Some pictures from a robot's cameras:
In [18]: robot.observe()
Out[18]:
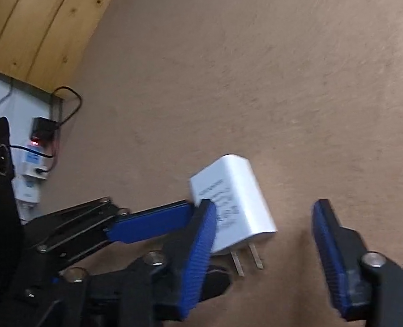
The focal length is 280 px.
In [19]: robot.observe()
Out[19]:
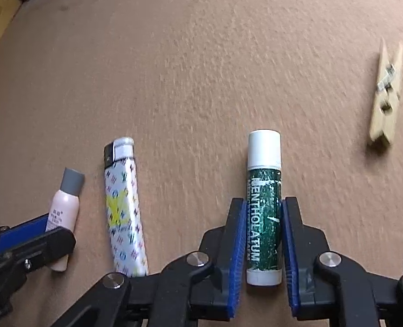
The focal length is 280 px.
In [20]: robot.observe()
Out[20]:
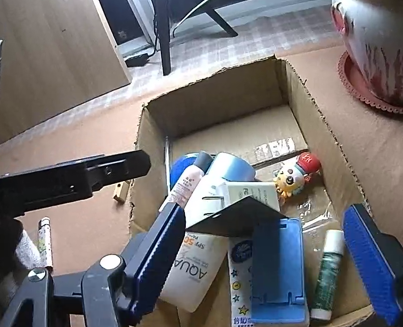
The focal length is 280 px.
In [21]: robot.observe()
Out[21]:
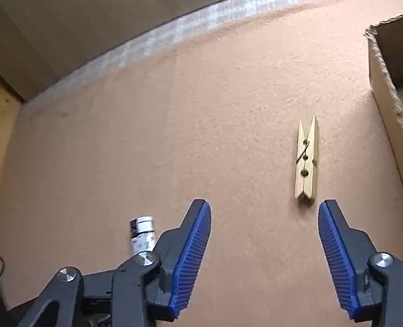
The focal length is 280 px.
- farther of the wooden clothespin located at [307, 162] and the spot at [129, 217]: the spot at [129, 217]
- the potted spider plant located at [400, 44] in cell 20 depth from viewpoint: 16 centimeters
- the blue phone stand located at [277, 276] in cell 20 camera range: 17 centimeters
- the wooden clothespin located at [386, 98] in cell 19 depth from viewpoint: 10 centimeters
